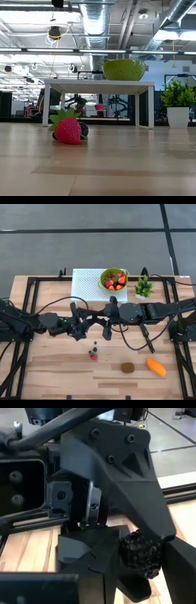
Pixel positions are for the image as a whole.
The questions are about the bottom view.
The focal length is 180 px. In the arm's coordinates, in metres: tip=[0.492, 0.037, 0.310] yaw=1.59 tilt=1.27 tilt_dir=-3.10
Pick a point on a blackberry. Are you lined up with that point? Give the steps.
Blackberry: pixel (139, 554)
Where the gripper would land if lowered straight down: (140, 536)
Gap right in the image ≈ -0.001 m
Gap up in the image ≈ -0.022 m
Image right, in the arm's axes = (cos(yaw), sin(yaw)) = (cos(1.59), sin(1.59)) = (-0.019, 1.000)
Image up, in the arm's axes = (-sin(yaw), cos(yaw)) = (-1.000, -0.019)
Move = gap right × image right + gap up × image up = -0.001 × (-0.019, 1.000) + (-0.022) × (-1.000, -0.019) = (0.022, -0.001) m
New position = tip + move = (0.492, 0.037) + (0.022, -0.001) = (0.514, 0.036) m
Distance to move = √(0.022² + (-0.001)²) = 0.022 m
Lined up (within 0.02 m)? 0.022 ≥ 0.02, so no
